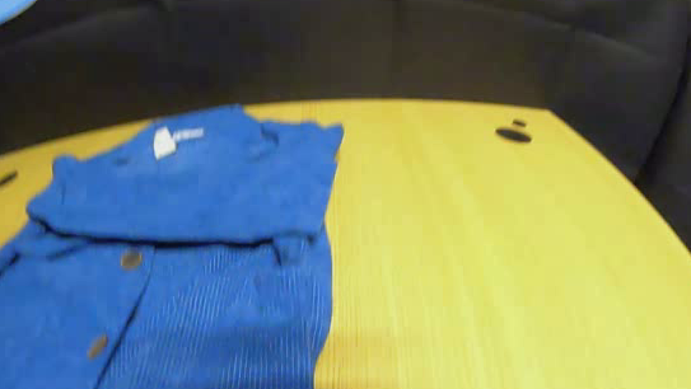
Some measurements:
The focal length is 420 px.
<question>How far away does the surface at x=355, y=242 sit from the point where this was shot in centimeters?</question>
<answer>36.2cm</answer>
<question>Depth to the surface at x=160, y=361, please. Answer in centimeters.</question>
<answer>22.5cm</answer>
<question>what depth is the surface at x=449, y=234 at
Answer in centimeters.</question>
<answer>37.5cm</answer>
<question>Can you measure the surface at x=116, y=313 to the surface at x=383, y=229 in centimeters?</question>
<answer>24.9cm</answer>
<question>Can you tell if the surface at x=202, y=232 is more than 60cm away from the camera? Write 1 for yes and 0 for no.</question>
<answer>0</answer>
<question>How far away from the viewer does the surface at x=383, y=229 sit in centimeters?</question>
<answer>38.0cm</answer>
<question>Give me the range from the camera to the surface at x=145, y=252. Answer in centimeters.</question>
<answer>32.9cm</answer>
